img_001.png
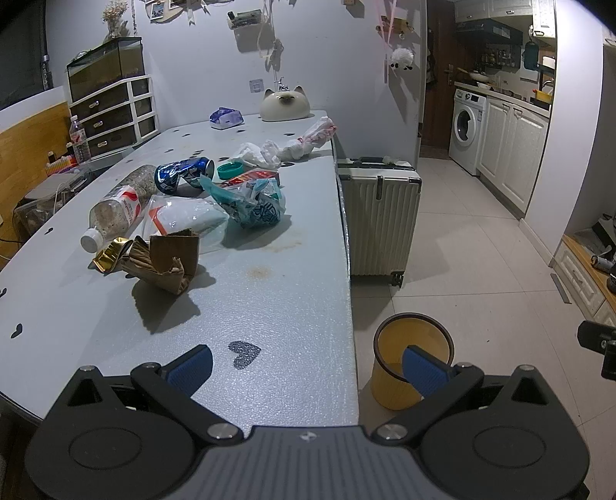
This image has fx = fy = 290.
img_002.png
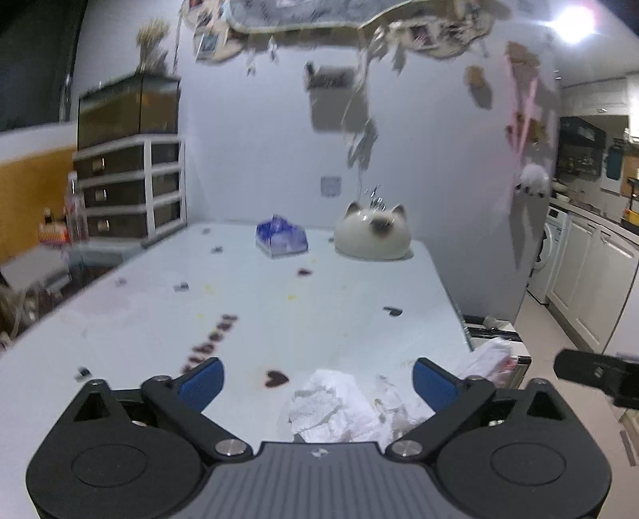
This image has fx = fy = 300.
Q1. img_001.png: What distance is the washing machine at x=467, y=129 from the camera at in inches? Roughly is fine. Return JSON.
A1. {"value_in": 87}

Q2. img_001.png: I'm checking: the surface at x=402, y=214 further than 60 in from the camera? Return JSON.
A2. {"value": false}

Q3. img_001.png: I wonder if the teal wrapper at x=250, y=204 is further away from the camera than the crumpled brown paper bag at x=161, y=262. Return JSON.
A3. {"value": true}

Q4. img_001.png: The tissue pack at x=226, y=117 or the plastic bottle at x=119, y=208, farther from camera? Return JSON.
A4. {"value": "tissue pack"}

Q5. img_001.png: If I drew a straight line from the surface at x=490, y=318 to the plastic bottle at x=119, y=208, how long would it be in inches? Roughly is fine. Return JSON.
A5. {"value_in": 55}

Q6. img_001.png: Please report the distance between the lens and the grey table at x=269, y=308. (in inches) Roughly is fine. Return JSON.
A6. {"value_in": 10}

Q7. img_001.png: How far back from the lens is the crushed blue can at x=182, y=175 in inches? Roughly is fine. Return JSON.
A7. {"value_in": 16}

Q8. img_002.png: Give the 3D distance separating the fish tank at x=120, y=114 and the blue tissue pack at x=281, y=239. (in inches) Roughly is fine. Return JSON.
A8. {"value_in": 24}

